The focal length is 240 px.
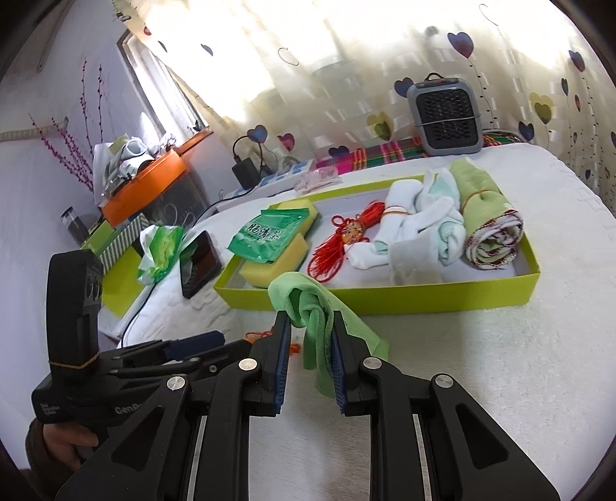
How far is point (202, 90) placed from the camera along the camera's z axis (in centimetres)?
42.1

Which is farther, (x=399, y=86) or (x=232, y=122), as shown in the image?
(x=232, y=122)

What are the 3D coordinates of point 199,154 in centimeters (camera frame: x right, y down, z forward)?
(-31.5, -30.5, 60.0)

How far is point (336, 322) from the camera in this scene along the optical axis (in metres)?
0.107

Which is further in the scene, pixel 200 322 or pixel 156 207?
pixel 156 207

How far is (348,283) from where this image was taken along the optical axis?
0.202 meters

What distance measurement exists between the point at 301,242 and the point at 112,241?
441mm

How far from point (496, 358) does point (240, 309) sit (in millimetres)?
236

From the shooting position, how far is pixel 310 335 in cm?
11.5

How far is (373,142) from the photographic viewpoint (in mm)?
477

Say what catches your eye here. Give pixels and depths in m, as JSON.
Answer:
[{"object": "green cloth", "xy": [312, 305], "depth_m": 0.119}]

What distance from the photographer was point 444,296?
5.19 inches

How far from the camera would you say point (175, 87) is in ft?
1.760

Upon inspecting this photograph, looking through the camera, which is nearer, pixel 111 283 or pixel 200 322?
pixel 200 322

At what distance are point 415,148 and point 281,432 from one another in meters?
0.494

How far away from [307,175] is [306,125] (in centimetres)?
15.2

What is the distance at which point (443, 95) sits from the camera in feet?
0.836

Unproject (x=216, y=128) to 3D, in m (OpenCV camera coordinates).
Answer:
(-0.227, -0.328, 0.505)
